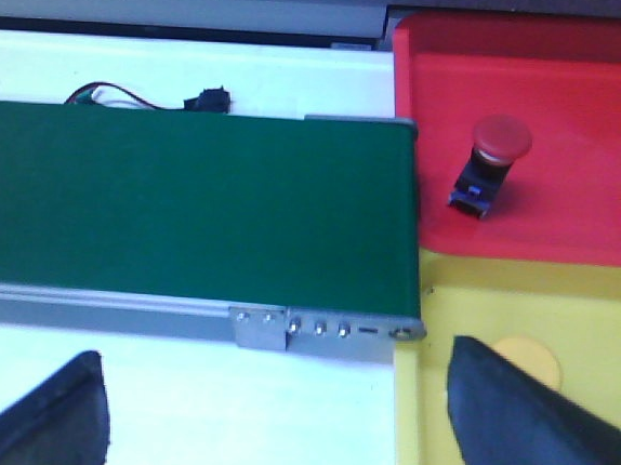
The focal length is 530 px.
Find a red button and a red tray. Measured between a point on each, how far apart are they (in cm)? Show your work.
Red button: at (502, 135), depth: about 35.5 cm
Red tray: at (542, 70), depth: about 49.4 cm
Difference in the image plane: about 12.9 cm
Depth difference = 49.4 - 35.5 = 13.9 cm
Straight-line distance = sqrt(difference in the image plane^2 + depth difference^2) = sqrt(12.9^2 + 13.9^2) = 19.0 cm
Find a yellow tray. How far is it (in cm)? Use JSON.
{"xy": [564, 306], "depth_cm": 37.2}
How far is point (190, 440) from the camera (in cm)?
33.8
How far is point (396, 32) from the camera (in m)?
0.487
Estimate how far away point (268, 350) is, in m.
0.367
